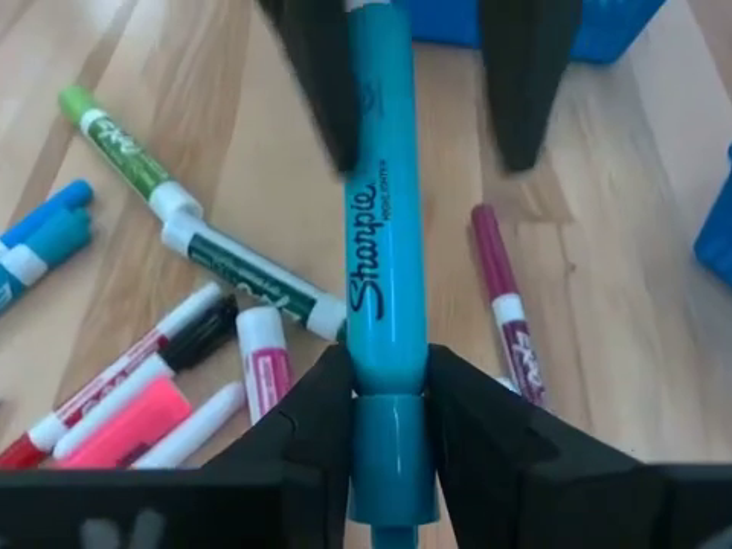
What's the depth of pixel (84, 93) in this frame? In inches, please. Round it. 10 inches.
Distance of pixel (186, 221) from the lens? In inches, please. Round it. 8 inches.
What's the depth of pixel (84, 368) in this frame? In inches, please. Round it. 8 inches.
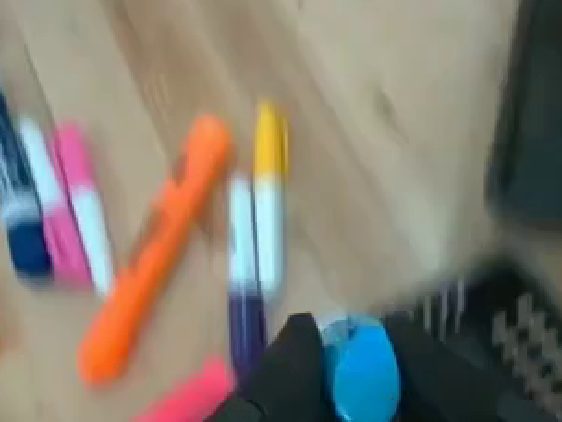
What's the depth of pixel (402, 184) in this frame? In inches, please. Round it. 10 inches.
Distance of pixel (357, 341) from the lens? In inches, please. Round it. 3 inches.
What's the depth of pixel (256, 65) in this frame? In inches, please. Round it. 12 inches.
